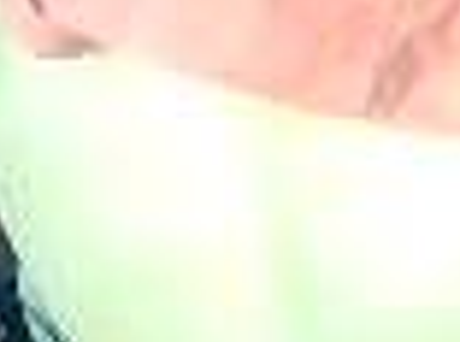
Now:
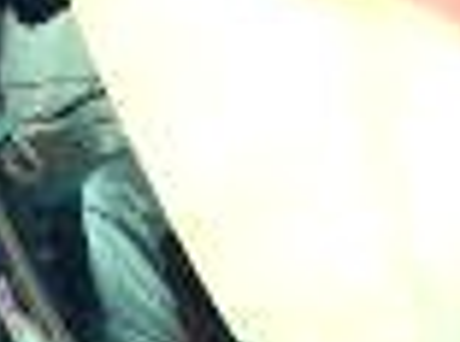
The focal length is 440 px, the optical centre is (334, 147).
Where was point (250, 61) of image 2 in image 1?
[70, 198]
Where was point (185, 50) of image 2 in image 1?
[28, 179]
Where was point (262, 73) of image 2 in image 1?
[80, 211]
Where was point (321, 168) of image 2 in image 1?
[142, 303]
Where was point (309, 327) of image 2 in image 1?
out of view
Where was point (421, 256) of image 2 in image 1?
out of view
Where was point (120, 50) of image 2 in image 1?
out of view
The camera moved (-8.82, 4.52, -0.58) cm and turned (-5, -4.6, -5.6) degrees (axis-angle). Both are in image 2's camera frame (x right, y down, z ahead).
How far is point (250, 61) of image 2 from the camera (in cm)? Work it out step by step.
Match in image 1: (70, 198)
Lens distortion: too large to triangulate
Estimated depth ≈ 25.5 cm
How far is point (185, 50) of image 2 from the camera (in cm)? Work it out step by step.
Match in image 1: (28, 179)
Lens distortion: too large to triangulate
Estimated depth ≈ 29.0 cm
